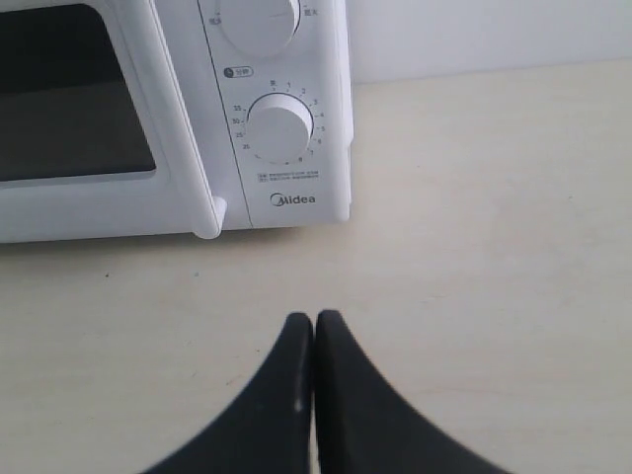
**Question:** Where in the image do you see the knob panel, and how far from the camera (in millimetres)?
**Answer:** 278,129, 335 mm

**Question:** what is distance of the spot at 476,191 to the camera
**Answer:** roughly 466 mm

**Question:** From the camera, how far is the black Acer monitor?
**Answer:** I can't see the black Acer monitor here.

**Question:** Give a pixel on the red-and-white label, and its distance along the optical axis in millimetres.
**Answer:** I can't find the red-and-white label in this picture.

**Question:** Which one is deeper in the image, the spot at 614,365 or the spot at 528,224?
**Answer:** the spot at 528,224

